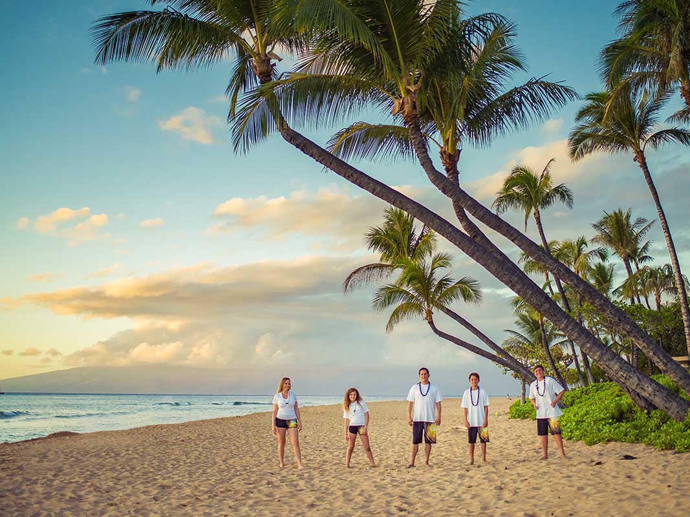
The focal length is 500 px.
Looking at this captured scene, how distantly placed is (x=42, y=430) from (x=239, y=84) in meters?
20.7

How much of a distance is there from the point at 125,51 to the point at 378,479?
328 inches

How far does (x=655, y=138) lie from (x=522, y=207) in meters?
4.44

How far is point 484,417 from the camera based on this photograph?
829 centimetres

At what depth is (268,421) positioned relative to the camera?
23.0 meters

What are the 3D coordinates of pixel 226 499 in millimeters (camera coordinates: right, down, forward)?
(-1580, 3210, 6658)

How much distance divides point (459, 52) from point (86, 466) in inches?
417

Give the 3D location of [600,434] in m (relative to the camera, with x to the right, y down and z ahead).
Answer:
(4.68, 3.23, 9.35)

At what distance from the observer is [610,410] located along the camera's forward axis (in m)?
10.0

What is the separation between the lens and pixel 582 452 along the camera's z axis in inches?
344

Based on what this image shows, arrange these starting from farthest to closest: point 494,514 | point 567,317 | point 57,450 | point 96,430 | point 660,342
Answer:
1. point 660,342
2. point 96,430
3. point 57,450
4. point 567,317
5. point 494,514

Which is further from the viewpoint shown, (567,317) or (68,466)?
(68,466)

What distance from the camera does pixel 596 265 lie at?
32.6m

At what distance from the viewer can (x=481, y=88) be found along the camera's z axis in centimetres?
1047

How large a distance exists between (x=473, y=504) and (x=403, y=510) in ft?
2.73

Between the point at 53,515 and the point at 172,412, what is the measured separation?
34534 mm

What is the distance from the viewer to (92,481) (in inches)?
306

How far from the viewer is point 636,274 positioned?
27084mm

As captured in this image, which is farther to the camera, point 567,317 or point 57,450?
point 57,450

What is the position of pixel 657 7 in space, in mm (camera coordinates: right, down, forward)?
(7587, -6111, 12435)

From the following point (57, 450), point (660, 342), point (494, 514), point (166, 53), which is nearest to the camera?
point (494, 514)

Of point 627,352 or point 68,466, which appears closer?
point 68,466

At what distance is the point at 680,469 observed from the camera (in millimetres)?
6617
